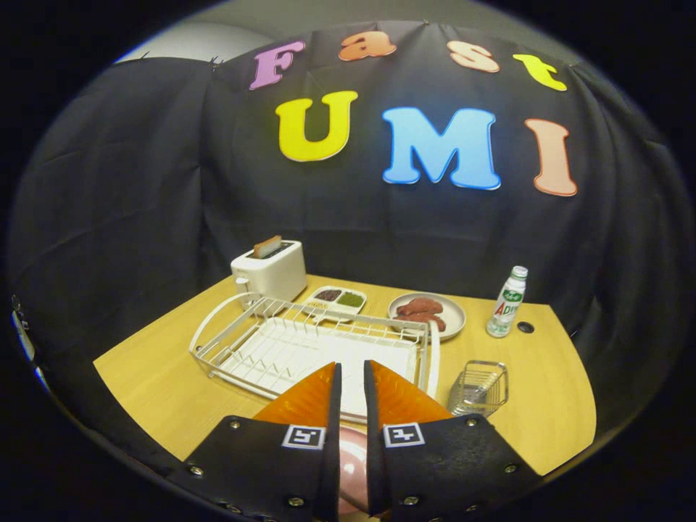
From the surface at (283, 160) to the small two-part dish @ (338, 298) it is 0.58 m.
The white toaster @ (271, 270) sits 0.58 m from the camera.
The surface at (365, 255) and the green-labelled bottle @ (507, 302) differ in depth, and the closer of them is the green-labelled bottle @ (507, 302).
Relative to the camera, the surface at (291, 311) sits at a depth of 0.64 m.
